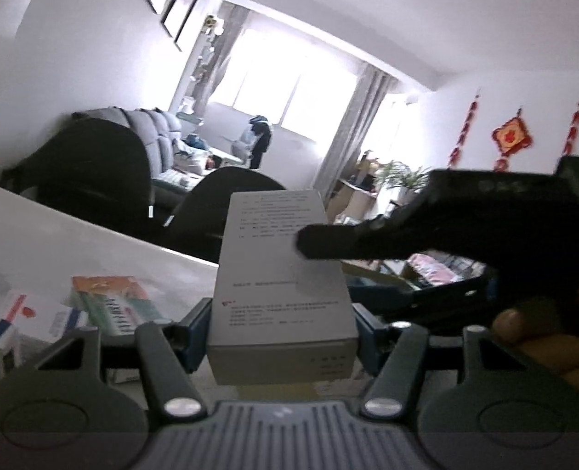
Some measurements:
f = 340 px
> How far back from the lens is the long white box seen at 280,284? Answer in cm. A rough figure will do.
Maybe 15cm.
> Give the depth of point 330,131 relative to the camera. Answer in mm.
It's 4705mm away.
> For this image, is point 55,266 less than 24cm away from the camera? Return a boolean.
False
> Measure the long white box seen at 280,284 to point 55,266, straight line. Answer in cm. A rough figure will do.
Roughly 35cm.
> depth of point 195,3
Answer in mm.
It's about 2232mm away.
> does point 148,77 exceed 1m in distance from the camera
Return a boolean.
True
